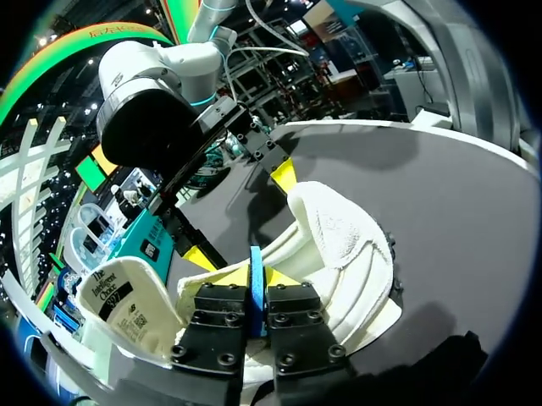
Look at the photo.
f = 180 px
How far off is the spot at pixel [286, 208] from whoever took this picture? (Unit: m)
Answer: 0.301 meters
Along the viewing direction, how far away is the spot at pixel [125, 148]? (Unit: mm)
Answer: 96 millimeters
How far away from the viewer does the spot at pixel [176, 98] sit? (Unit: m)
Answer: 0.103 meters
